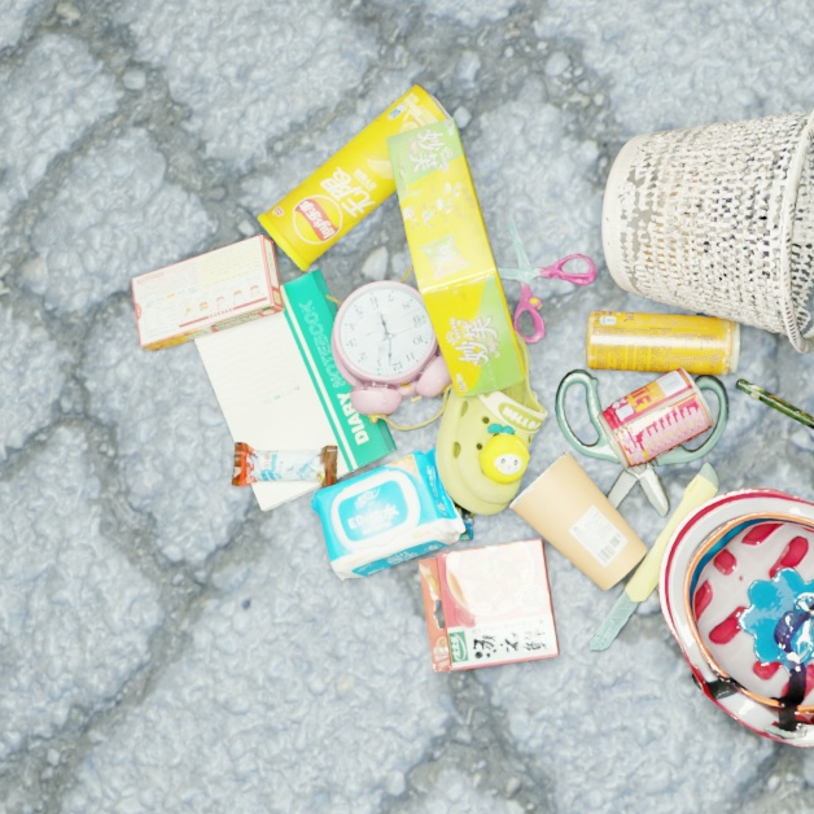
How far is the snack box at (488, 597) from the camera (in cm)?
114.4
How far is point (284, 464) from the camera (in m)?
1.164
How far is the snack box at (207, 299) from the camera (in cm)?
120.3
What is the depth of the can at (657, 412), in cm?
112.4
